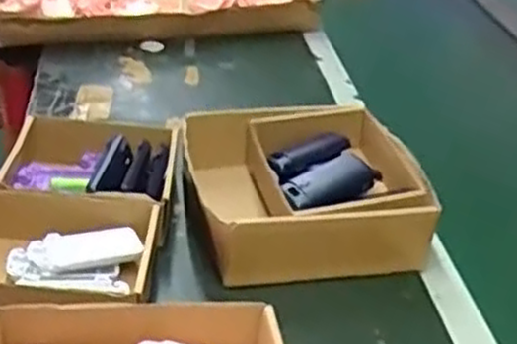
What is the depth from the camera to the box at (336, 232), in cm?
78.6
